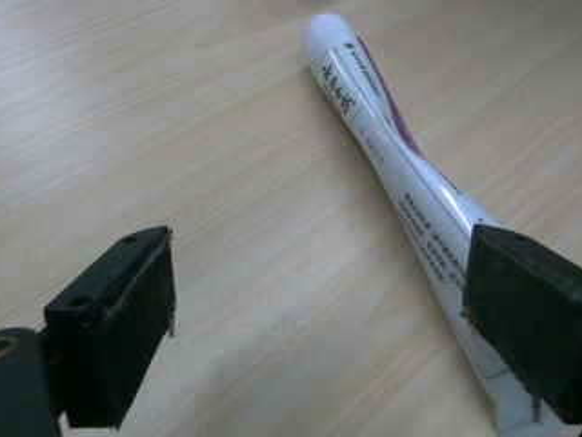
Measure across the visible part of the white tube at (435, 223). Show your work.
Real size ≈ 2.5 cm
Opposite edges: (409, 237), (475, 203)
Size in the image = √((475 − 409)² + (237 − 203)²) = 74 px
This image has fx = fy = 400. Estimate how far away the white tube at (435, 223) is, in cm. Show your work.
Distance from the camera = focal length × real size / size in the image = 400 × 2.5 / 74 = 13.5 cm
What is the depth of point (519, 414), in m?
0.10
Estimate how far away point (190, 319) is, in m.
0.14
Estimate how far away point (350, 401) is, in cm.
12.4
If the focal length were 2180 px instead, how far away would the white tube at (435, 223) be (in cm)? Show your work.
Distance from the camera = focal length × real size / size in the image = 2180 × 2.5 / 74 = 73.6 cm
